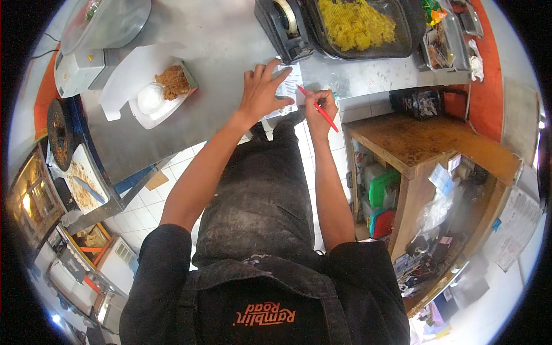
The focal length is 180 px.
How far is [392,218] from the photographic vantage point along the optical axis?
1.19 metres

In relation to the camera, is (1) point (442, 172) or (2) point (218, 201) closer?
(2) point (218, 201)

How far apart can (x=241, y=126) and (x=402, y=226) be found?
3.190 feet

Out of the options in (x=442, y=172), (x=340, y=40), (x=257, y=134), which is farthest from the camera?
(x=257, y=134)

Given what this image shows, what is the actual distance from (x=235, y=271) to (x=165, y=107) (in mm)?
462

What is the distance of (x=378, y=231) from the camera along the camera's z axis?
1.29 m

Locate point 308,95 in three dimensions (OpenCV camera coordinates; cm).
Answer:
(6.4, -16.6, 37.7)

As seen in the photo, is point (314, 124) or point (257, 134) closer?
point (314, 124)

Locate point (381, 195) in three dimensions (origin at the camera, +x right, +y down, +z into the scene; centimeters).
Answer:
(73.9, 20.3, 114.4)

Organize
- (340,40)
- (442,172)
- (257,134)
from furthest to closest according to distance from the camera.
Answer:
(257,134)
(442,172)
(340,40)

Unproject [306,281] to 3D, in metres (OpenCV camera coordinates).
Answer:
(0.037, 0.160, 0.210)

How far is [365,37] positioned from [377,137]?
72.8 cm

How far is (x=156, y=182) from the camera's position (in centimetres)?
110.2

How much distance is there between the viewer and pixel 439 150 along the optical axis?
64.2 centimetres

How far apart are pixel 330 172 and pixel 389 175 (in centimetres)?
93.5

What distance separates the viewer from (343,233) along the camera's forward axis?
1.164ft

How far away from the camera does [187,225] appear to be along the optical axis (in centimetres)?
28.9

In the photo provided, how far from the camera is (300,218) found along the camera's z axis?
0.44m

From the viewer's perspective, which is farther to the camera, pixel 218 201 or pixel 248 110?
pixel 218 201

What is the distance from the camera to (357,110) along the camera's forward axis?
1.29 metres

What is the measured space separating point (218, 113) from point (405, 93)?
4.357 ft

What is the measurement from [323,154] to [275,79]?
0.21 m

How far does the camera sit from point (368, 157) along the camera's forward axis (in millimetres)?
1279
